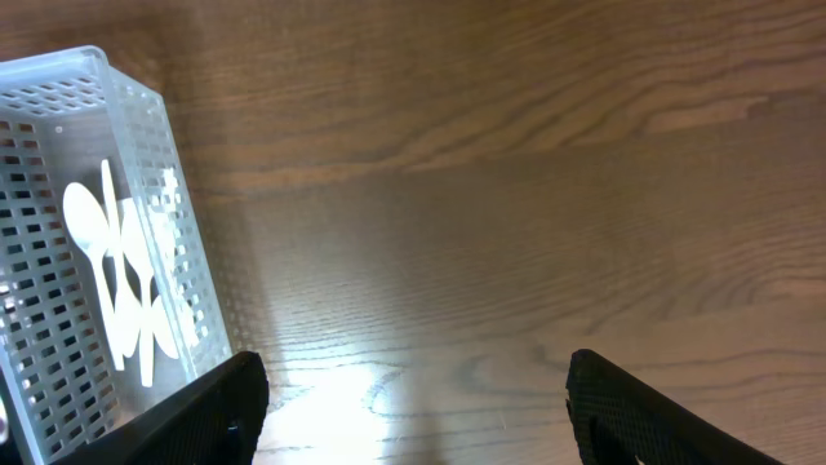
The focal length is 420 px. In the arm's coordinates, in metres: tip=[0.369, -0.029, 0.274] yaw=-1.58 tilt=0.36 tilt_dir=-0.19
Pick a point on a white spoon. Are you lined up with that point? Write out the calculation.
White spoon: pixel (87, 225)
Going straight down, the gripper lands at: (388, 246)
Error right in the image ≈ -0.252 m
Error up in the image ≈ 0.019 m
Image right, in the arm's axes = (cos(yaw), sin(yaw)) = (cos(-1.58), sin(-1.58)) = (-0.009, -1.000)
Image up, in the arm's axes = (-sin(yaw), cos(yaw)) = (1.000, -0.009)
Move = error right * image right + error up * image up = -0.252 * (-0.009, -1.000) + 0.019 * (1.000, -0.009) = (0.021, 0.252) m
Goal = tip + move = (0.369, -0.029) + (0.021, 0.252) = (0.390, 0.223) m
Length of the move = sqrt(0.021^2 + 0.252^2) = 0.253 m
Lined up (within 0.02 m)? 0.253 >= 0.02, so no
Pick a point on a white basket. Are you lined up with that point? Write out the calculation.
White basket: pixel (81, 115)
Going straight down, the gripper lands at: (388, 246)
Error right in the image ≈ -0.258 m
Error up in the image ≈ 0.111 m
Image right, in the arm's axes = (cos(yaw), sin(yaw)) = (cos(-1.58), sin(-1.58)) = (-0.009, -1.000)
Image up, in the arm's axes = (-sin(yaw), cos(yaw)) = (1.000, -0.009)
Move = error right * image right + error up * image up = -0.258 * (-0.009, -1.000) + 0.111 * (1.000, -0.009) = (0.113, 0.257) m
Goal = tip + move = (0.369, -0.029) + (0.113, 0.257) = (0.482, 0.228) m
Length of the move = sqrt(0.113^2 + 0.257^2) = 0.281 m
Lined up (within 0.02 m)? 0.281 >= 0.02, so no
